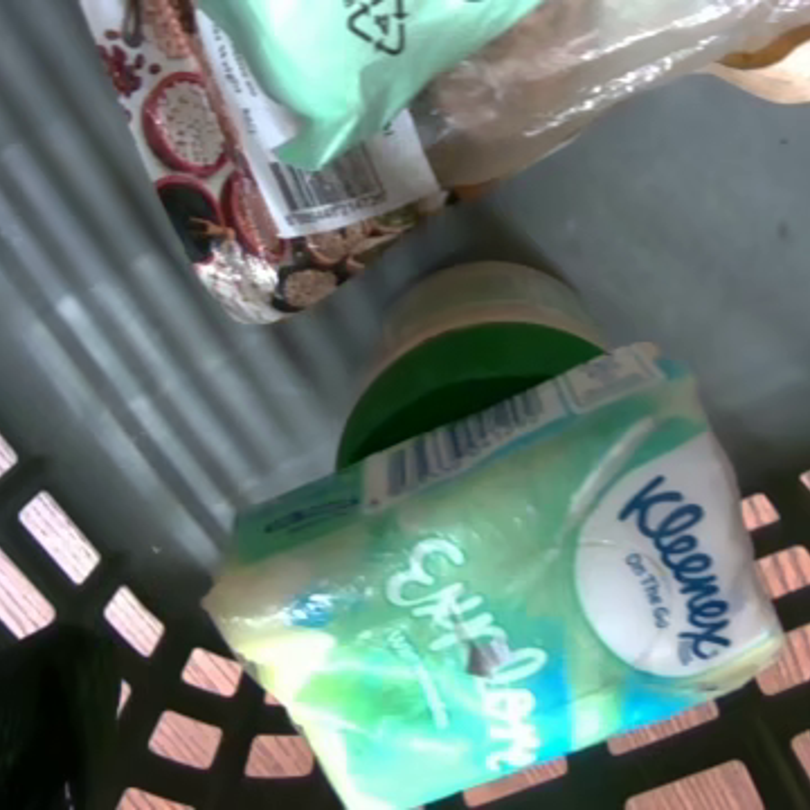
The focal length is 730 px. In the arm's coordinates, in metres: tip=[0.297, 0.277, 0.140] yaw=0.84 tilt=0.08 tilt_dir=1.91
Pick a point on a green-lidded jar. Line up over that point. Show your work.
Green-lidded jar: at (491, 329)
Where the gripper would land: (447, 625)
Offset right in the picture ≈ 0.009 m
Offset up in the picture ≈ 0.029 m
Picture right, in the arm's axes = (cos(yaw), sin(yaw)) = (cos(0.84), sin(0.84)) = (0.667, 0.745)
Picture up, in the arm's axes = (-sin(yaw), cos(yaw)) = (-0.745, 0.667)
Move = offset right × picture right + offset up × picture up = 0.009 × (0.667, 0.745) + 0.029 × (-0.745, 0.667) = (-0.016, 0.026) m
Goal = tip + move = (0.297, 0.277) + (-0.016, 0.026) = (0.281, 0.303) m
Distance to move = √((-0.016)² + 0.026²) = 0.031 m
Lined up before moving (within 0.02 m)? 0.031 ≥ 0.02, so no
